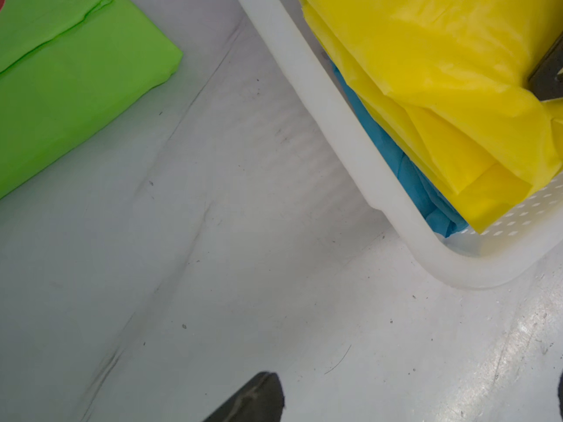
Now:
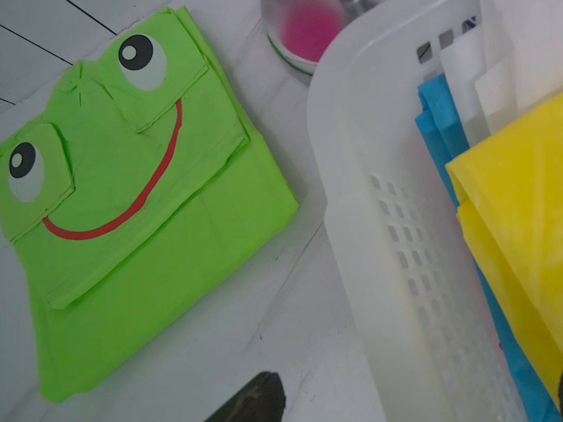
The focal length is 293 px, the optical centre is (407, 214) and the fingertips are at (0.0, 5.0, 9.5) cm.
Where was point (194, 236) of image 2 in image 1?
[53, 83]
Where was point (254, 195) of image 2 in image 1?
[128, 46]
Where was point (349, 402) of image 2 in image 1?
[256, 217]
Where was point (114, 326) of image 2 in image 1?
out of view
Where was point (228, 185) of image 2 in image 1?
[90, 37]
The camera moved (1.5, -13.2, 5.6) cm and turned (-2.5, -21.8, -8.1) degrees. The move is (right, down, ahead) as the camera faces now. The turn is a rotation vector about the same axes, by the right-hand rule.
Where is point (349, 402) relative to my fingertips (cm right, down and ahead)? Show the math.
In image 1: (256, 217)
Lens distortion: small
Without the rotation = (256, 217) rotated by (2.5, 21.8, 8.1) degrees = (380, 193)
Parallax in y = 193 - 402 = -209 px
Pixels from centre = 193 - 214 = -21 px
Depth = (focal length * move down - pixels from centre * move ahead) / parallax = (293 * (-13.2) - (-21) * 5.6) / (-209) = (-3867.6 - (-117.6)) / (-209) = -3750 / (-209) = 17.9 cm
Right of the camera ≈ -3.6 cm
Down from the camera ≈ 10.8 cm
Offset = (right, down, depth) - fingertips = (-3.6, 10.8, 17.9) - (0.0, 5.0, 9.5) = (-3.6, 5.8, 8.4) cm
Would closing now pinch that exact spot? no
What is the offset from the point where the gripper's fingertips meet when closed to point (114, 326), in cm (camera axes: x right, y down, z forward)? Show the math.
In image 1: out of view, so can't triangulate
Estimated depth ≈ 20.5 cm
Right of the camera ≈ -20.6 cm
Down from the camera ≈ 7.3 cm
Offset = (right, down, depth) - fingertips = (-20.6, 7.3, 20.5) - (0.0, 5.0, 9.5) = (-20.6, 2.3, 11.0) cm
Would closing now pinch that exact spot? no
